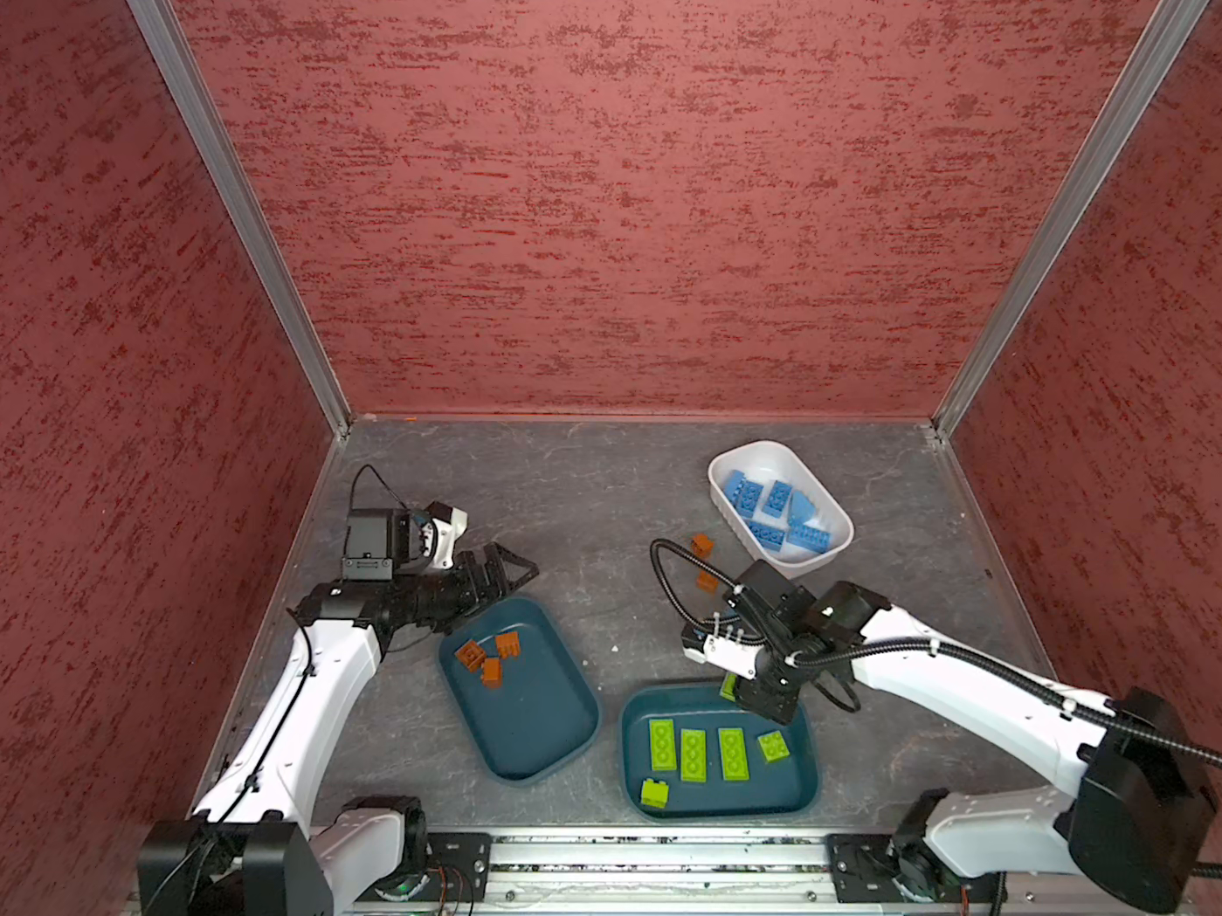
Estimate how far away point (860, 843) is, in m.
0.765
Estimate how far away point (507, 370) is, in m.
1.191
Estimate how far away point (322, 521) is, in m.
1.089
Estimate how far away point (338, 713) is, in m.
0.508
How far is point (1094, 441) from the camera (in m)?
0.905
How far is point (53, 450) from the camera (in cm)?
63.1
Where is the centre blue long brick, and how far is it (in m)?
(775, 502), 1.098 m
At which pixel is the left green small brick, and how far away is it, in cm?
(652, 793), 78.3 cm
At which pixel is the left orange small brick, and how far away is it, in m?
(473, 657), 0.904 m
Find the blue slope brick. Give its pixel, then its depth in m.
(800, 508), 1.098 m
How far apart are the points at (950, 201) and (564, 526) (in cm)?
78.7
